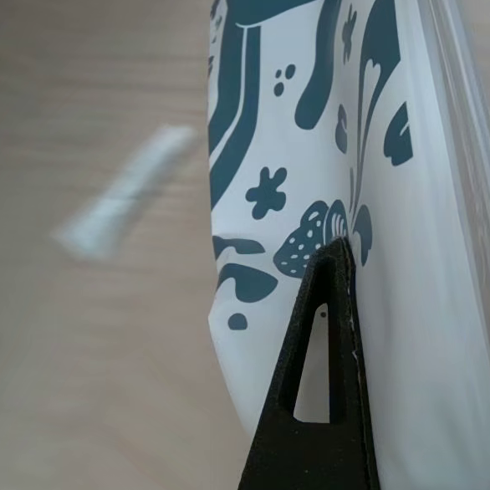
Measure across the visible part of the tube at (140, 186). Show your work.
Actual size ~ 8.3 cm
Edges: (72, 255), (197, 130)
Size in the image = sqrt((197 - 72)**2 + (255 - 130)**2) = 177 px
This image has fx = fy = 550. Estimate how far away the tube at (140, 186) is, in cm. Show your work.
Distance = focal length * actual size / size in the image = 550 * 8.3 / 177 = 25.8 cm
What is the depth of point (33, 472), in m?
0.214
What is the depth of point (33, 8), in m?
0.341
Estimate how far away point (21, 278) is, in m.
0.258
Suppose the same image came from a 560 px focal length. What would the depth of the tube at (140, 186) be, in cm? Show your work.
Distance = focal length * actual size / size in the image = 560 * 8.3 / 177 = 26.3 cm
